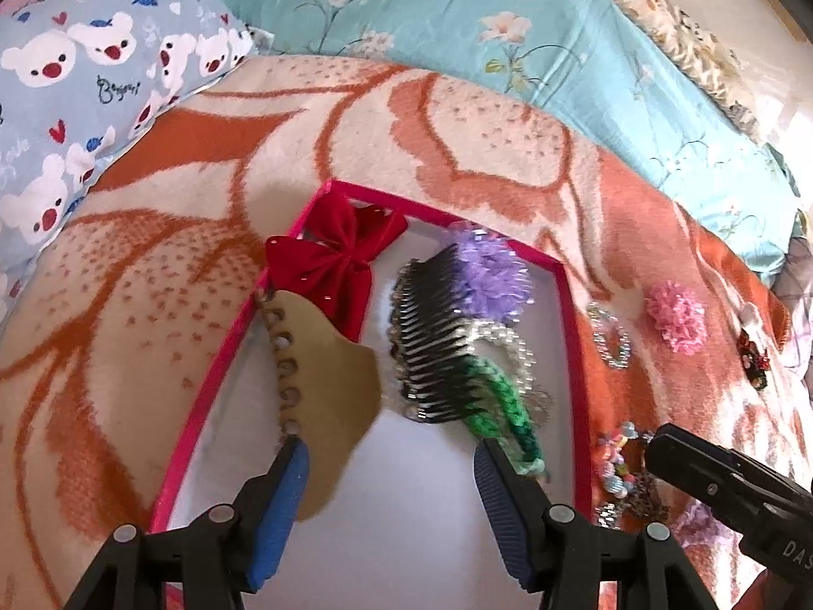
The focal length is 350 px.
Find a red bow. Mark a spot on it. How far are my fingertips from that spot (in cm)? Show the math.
Where the fingertips would meet: at (389, 445), depth ≈ 13.1 cm
Red bow: at (327, 270), depth ≈ 20.7 cm
Ahead = object depth − fingertip depth = 20.7 − 13.1 = 7.6 cm
Right of the fingertips ≈ -3.8 cm
Down from the fingertips ≈ -8.5 cm
Total distance = √(ahead² + right² + down²) = √(7.6² + (-3.8)² + (-8.5)²) = 12.0 cm
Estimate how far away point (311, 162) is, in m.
0.293
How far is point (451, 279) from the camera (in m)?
0.228
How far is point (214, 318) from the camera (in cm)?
19.3
